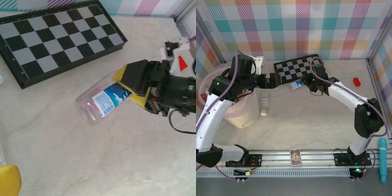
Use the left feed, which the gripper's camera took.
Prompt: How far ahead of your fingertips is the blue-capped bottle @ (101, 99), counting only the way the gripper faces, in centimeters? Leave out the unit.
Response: 21.8

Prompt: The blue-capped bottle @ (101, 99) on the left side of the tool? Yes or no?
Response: yes

